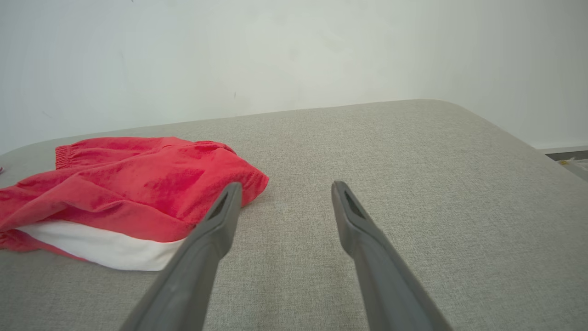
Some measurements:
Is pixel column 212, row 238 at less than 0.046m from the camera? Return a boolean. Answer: false
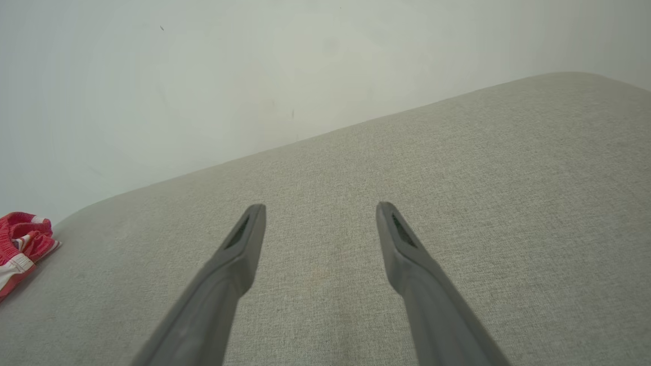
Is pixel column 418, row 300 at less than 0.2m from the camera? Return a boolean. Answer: true
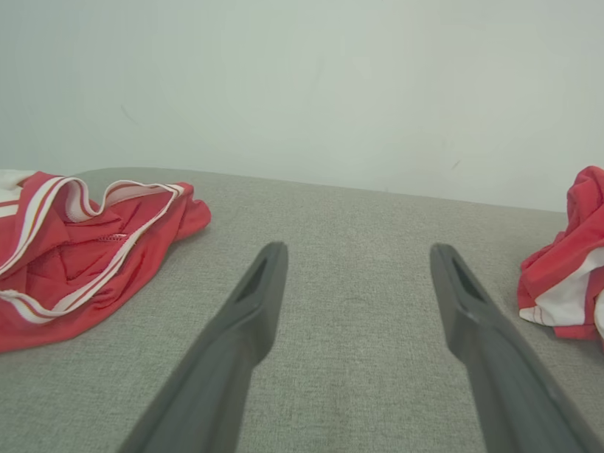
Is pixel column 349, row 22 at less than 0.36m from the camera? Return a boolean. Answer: false
